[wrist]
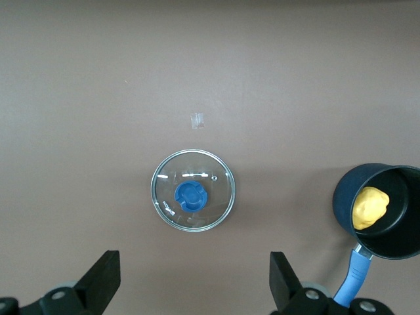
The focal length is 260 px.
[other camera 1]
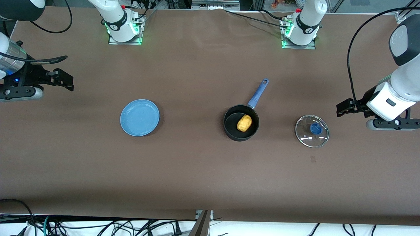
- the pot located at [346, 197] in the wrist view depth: 46.8cm.
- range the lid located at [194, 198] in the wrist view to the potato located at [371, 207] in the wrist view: 33.1cm.
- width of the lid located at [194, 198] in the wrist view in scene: 17.2cm.
